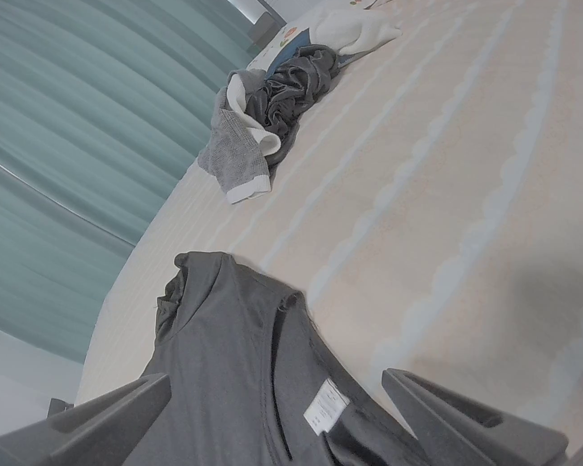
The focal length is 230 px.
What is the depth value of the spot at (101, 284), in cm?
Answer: It's about 148.7 cm away.
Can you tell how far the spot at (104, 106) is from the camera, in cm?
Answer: I'd say 108.4 cm.
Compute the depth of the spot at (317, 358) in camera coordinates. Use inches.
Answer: 5.6 in, roughly.
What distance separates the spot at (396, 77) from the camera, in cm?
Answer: 26.7 cm, roughly.
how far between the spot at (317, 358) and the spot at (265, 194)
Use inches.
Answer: About 9.3 in.
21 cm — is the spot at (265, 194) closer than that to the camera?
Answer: No.
